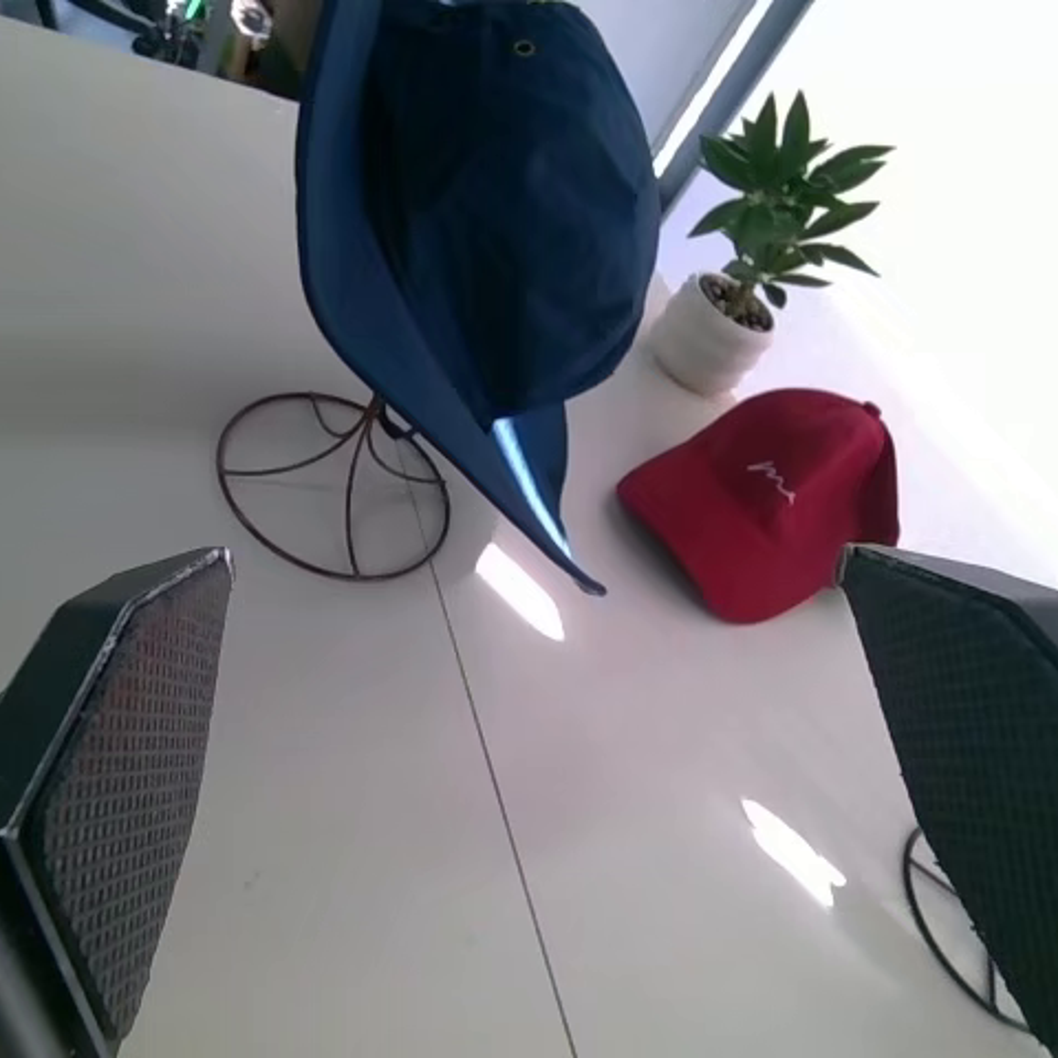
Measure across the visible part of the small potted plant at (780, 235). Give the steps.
True size ≈ 22.9 cm
Edges: (738, 381), (811, 132)
Size in the image = sqrt((811 - 738)^2 + (381 - 132)^2) = 259 px
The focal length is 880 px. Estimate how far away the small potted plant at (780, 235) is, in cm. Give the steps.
Distance from the camera = focal length * true size / size in the image = 880 * 22.9 / 259 = 77.8 cm
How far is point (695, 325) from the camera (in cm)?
84.5
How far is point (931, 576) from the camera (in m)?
0.087
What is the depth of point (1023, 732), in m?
0.072
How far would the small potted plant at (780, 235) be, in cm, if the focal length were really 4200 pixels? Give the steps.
Distance from the camera = focal length * true size / size in the image = 4200 * 22.9 / 259 = 371.4 cm
